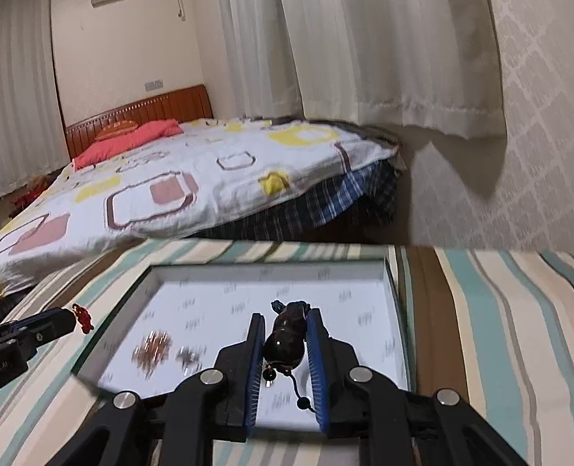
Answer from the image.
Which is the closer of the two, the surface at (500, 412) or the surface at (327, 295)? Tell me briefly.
The nearer one is the surface at (500, 412).
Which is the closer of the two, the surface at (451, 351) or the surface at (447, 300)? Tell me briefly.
The nearer one is the surface at (451, 351).
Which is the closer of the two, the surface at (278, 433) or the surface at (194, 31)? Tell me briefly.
The nearer one is the surface at (278, 433).
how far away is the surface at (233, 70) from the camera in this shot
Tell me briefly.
Somewhere near 153.9 centimeters.
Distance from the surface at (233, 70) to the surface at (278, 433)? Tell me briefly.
Around 181.1 centimeters, point to point.
